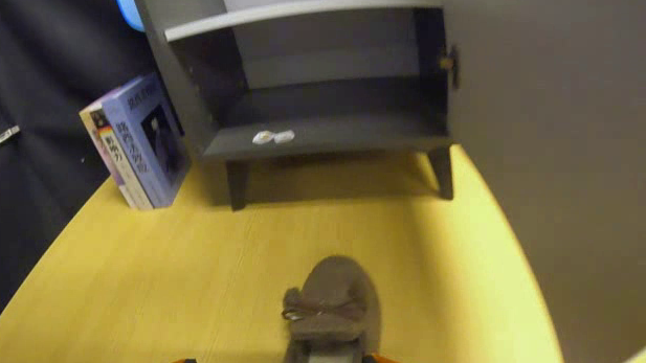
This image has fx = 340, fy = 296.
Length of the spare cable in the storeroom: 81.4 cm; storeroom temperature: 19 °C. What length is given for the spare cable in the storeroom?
The spare cable's length is given as 81.4 cm.
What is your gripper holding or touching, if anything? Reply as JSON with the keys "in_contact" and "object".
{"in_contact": true, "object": "brownish-grey object with a rounded end, resembling a small shoe or slipper"}
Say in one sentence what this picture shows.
The picture shows an open grey cabinet on a yellow surface, with books beside it and a brownish, shoe-like object in front.
From where this photo was taken, how far away is the open cabinet @ x=320, y=137 (inches)? Leave out the unit.
17.3
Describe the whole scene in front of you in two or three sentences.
A small grey cabinet with short legs stands on a yellow wood-look surface, with its door swung open on the right and its shelves showing. A few books stand upright to the left of it, in front of dark fabric. In the foreground is a brownish-grey, rounded object that looks like a small shoe or slipper.
